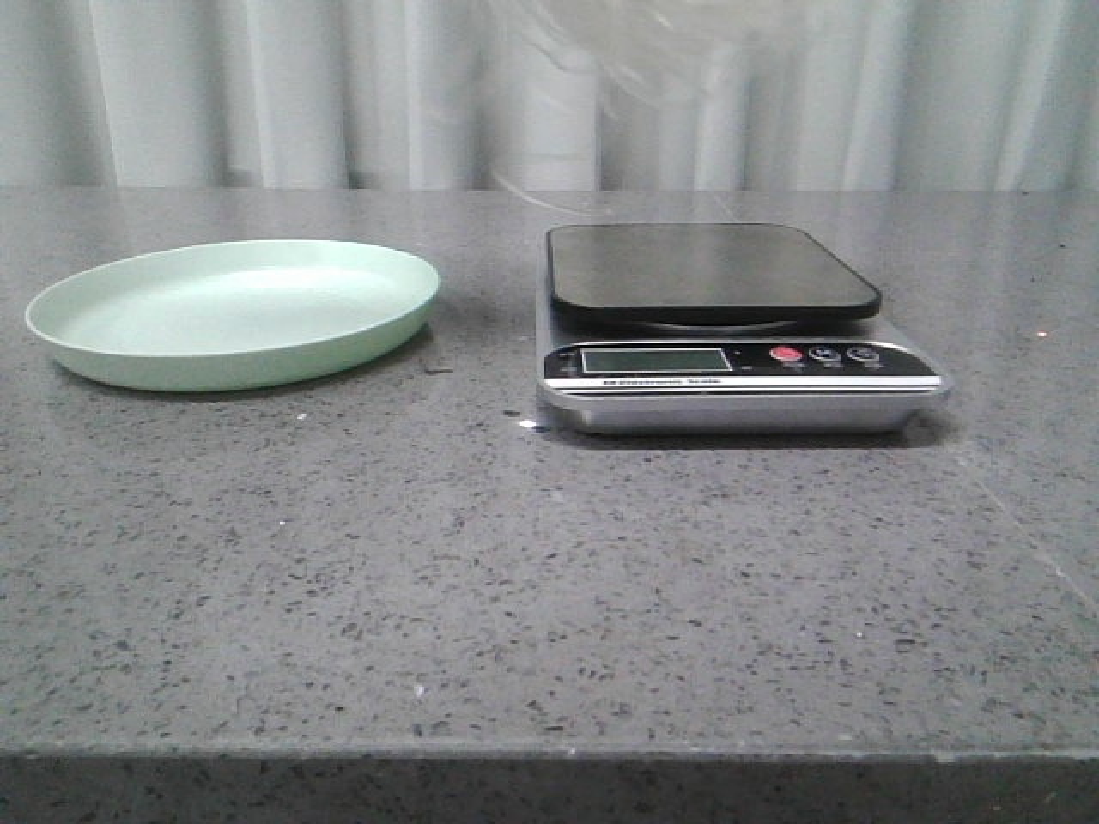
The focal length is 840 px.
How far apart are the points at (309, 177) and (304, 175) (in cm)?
0.5
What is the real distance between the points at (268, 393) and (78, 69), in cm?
66.5
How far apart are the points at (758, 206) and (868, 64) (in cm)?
15.4
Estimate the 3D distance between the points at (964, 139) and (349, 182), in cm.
59.0
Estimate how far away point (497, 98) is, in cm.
81.3
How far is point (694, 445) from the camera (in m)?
0.300
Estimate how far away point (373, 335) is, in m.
0.355
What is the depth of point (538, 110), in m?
0.756
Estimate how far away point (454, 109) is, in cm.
74.9
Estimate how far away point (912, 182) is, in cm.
81.6
